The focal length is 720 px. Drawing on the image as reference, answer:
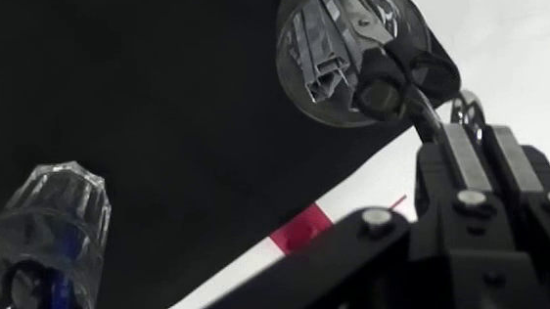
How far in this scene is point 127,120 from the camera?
490 millimetres

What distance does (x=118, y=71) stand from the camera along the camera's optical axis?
47.4 cm

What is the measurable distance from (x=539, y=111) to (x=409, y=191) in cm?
11.5

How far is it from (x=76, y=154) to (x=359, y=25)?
0.807 ft

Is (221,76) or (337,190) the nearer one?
(221,76)

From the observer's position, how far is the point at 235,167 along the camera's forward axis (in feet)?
1.68

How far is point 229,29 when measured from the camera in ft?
1.53

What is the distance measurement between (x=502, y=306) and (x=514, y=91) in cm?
44.5

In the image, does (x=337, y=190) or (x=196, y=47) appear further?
(x=337, y=190)

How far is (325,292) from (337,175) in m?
0.42

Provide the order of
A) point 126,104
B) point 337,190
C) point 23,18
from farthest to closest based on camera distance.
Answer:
1. point 337,190
2. point 126,104
3. point 23,18

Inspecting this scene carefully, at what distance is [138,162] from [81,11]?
0.11 metres

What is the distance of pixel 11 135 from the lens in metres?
0.49

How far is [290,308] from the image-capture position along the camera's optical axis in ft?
0.33

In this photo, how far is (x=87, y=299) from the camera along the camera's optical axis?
40.5 cm

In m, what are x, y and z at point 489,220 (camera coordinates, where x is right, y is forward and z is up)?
(0.037, 0.121, -0.011)

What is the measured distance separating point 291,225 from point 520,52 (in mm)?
211

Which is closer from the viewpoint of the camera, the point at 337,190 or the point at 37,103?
the point at 37,103

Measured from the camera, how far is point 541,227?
0.396 feet

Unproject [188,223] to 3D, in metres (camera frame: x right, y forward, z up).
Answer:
(-0.061, 0.530, -0.049)

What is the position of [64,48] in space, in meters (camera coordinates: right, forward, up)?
(-0.132, 0.465, 0.068)

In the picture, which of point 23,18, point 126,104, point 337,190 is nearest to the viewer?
point 23,18

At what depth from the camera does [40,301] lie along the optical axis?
1.267ft
